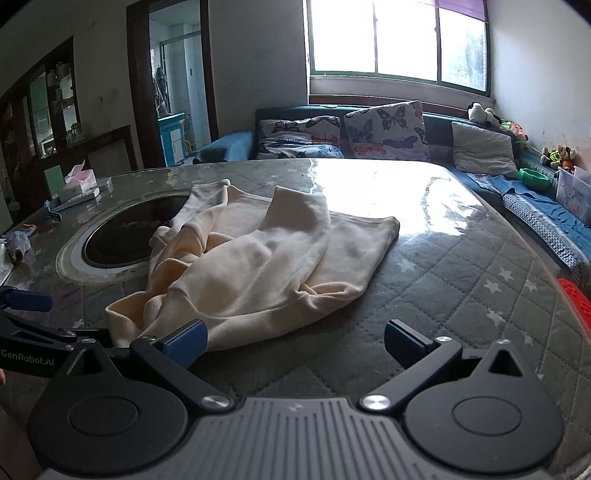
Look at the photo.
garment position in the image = (259, 259)
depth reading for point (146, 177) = 63.3 centimetres
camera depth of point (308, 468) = 4.1 centimetres
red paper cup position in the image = not in the image
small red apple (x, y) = not visible
